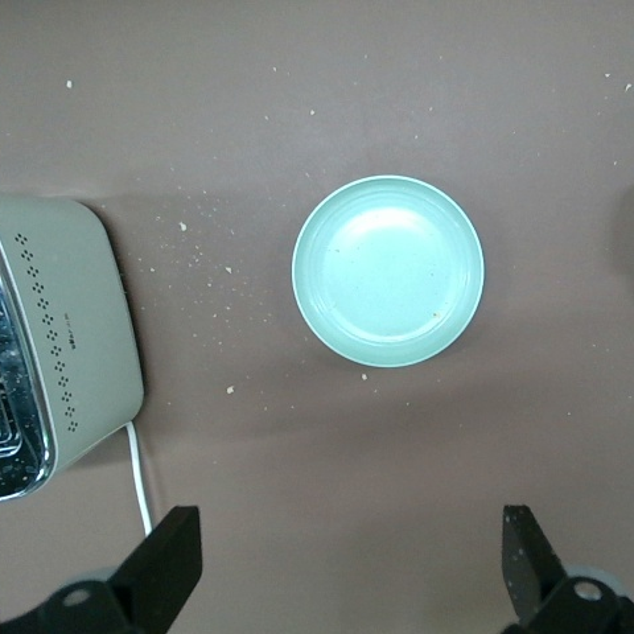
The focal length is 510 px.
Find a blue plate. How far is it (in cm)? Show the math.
Position in the image: (388, 263)
Endpoints: (292, 271), (482, 271)
Size in the image = 482 - 292 = 190 px
Physical size ~ 19.7 cm
Depth = focal length * physical size / size in the image = 510 * 19.7 / 190 = 52.9 cm
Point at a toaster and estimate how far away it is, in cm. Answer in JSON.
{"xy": [52, 383], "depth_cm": 40.5}
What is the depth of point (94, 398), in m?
0.458
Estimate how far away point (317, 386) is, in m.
0.574
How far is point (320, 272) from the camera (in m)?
0.544
